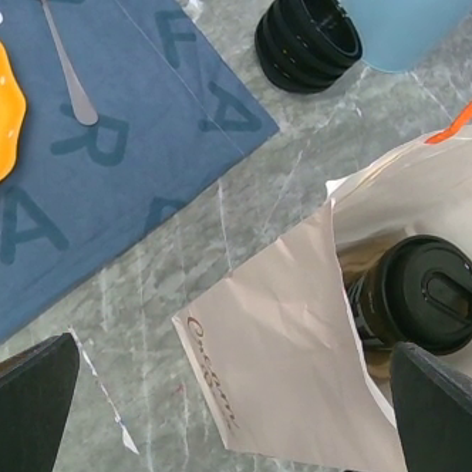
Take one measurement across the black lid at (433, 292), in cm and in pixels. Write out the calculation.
Actual size ≈ 8.4 cm
Opposite edges: (398, 246), (469, 340)
Size in pixels = √((469 − 398)² + (340 − 246)²) = 118 px
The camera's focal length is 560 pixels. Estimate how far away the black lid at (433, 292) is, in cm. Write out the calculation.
Distance = focal length × actual size / size in pixels = 560 × 8.4 / 118 = 39.9 cm
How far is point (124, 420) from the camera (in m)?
0.416
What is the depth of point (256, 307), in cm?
29.1
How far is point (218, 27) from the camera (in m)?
0.517
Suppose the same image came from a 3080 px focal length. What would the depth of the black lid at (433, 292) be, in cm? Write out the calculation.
Distance = focal length × actual size / size in pixels = 3080 × 8.4 / 118 = 219.3 cm
